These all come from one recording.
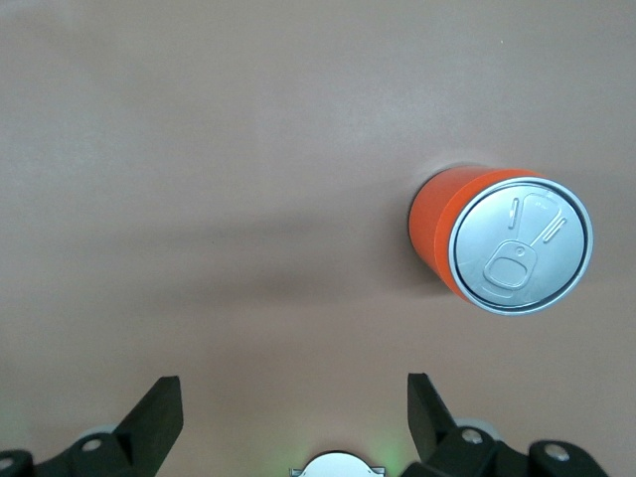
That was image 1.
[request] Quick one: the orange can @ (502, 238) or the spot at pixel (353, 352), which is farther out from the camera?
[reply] Of the spot at pixel (353, 352) and the orange can @ (502, 238), the one with the larger depth is the spot at pixel (353, 352).
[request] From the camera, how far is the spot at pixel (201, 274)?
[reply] Seen from the camera, the spot at pixel (201, 274) lies at a depth of 67.9 centimeters.
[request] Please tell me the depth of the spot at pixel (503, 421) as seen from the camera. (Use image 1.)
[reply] The camera is separated from the spot at pixel (503, 421) by 71.2 centimeters.
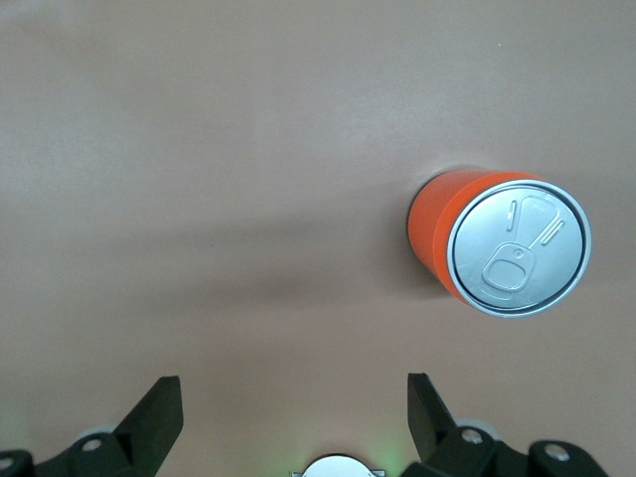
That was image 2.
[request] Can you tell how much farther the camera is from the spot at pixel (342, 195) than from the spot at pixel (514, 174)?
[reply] Subtracting the depth of the spot at pixel (514, 174) from that of the spot at pixel (342, 195) gives 19.4 centimeters.
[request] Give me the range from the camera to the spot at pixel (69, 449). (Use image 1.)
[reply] The estimated depth of the spot at pixel (69, 449) from the camera is 10.6 centimeters.
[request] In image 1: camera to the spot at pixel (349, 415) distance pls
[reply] From the lens, the spot at pixel (349, 415) is about 72.5 centimeters away.
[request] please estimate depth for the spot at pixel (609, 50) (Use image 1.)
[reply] The spot at pixel (609, 50) lies at roughly 57.6 centimeters from the camera.
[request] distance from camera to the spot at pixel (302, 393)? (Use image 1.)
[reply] Looking through the camera, the spot at pixel (302, 393) is about 71.8 centimeters away.
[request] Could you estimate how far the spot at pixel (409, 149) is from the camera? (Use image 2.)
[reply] The spot at pixel (409, 149) appears at a camera distance of 62.1 centimeters.
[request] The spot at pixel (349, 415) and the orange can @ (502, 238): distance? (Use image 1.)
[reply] The 3D distance between the spot at pixel (349, 415) and the orange can @ (502, 238) comes to 46.3 centimeters.
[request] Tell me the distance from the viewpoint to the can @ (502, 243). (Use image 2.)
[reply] The distance from the camera to the can @ (502, 243) is 44.6 centimeters.
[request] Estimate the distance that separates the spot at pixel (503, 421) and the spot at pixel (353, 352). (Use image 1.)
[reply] Taking depth into account, the spot at pixel (503, 421) and the spot at pixel (353, 352) are 31.4 centimeters apart.
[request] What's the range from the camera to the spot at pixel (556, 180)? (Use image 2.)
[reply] Relative to the camera, the spot at pixel (556, 180) sits at a depth of 61.9 centimeters.
